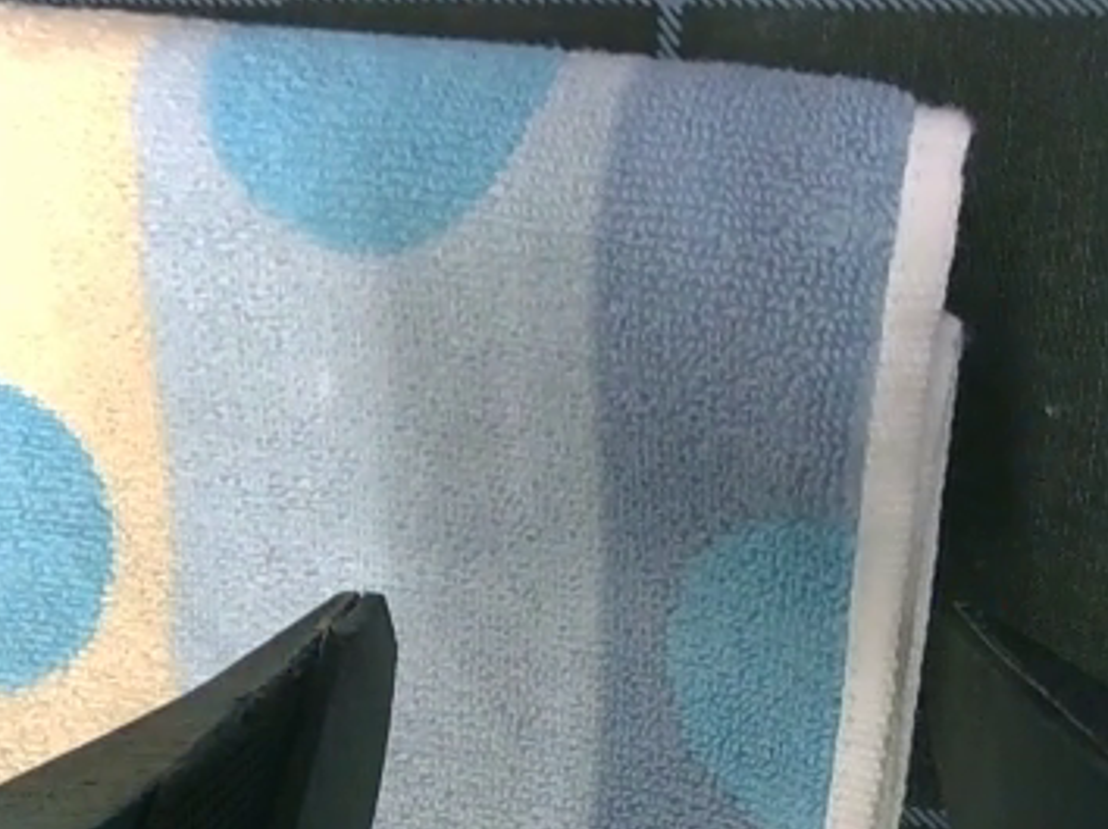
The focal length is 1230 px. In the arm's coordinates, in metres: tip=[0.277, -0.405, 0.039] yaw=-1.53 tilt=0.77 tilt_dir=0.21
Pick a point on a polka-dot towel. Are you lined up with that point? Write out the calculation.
Polka-dot towel: pixel (114, 336)
Spot straight below the gripper: (660, 638)
Offset right in the picture ≈ -0.073 m
Offset up in the picture ≈ 0.037 m
Picture right, in the arm's axes = (cos(yaw), sin(yaw)) = (cos(-1.53), sin(-1.53)) = (0.041, -0.999)
Picture up, in the arm's axes = (-sin(yaw), cos(yaw)) = (0.999, 0.041)
Move = offset right × picture right + offset up × picture up = -0.073 × (0.041, -0.999) + 0.037 × (0.999, 0.041) = (0.034, 0.074) m
Goal = tip + move = (0.277, -0.405) + (0.034, 0.074) = (0.311, -0.331) m
Distance to move = √(0.034² + 0.074²) = 0.081 m
Lined up (within 0.02 m)? 0.081 ≥ 0.02, so no
